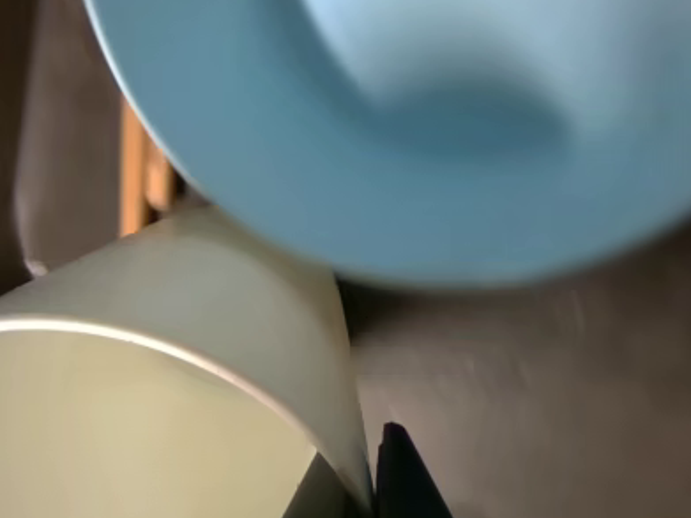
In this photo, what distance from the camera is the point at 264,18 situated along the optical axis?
0.129 meters

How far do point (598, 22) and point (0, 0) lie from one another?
0.487ft

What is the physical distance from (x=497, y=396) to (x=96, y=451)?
0.305 feet

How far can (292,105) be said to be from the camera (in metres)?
0.127

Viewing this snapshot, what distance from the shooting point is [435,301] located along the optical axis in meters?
0.143

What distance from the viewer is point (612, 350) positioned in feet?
0.433

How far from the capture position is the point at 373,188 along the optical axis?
11.7 centimetres

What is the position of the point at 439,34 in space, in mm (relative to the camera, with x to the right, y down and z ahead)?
(21, -49, 126)

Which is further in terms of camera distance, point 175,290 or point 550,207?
point 550,207

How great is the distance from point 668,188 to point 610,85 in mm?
41

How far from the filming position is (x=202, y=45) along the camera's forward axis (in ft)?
0.373

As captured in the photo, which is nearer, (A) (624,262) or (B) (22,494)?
(B) (22,494)

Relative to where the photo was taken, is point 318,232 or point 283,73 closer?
point 318,232

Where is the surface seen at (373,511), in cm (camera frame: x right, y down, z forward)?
(0.4, 3.2, 7.1)

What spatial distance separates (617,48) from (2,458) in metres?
0.136

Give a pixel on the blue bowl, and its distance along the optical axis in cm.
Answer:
[467, 94], 12.7 cm

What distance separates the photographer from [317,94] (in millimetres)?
133

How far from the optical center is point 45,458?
10.2cm
